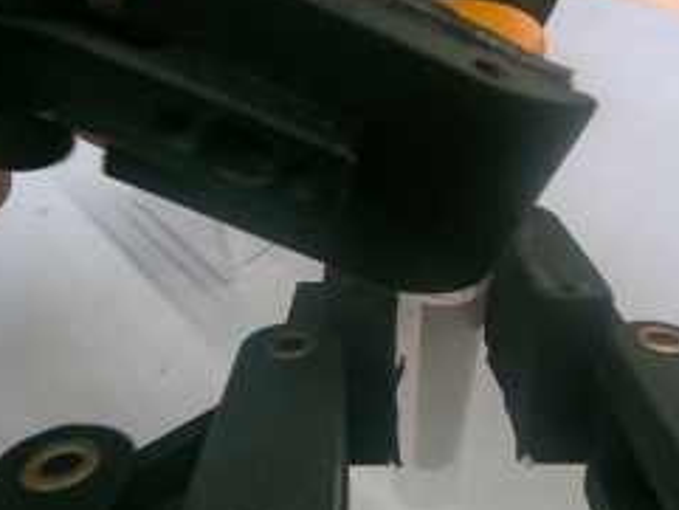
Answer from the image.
depth reading for the spot at pixel column 483, row 449	7 in
distance camera to the spot at pixel column 612, row 150	11 in
depth reading for the spot at pixel column 550, row 32	15 in
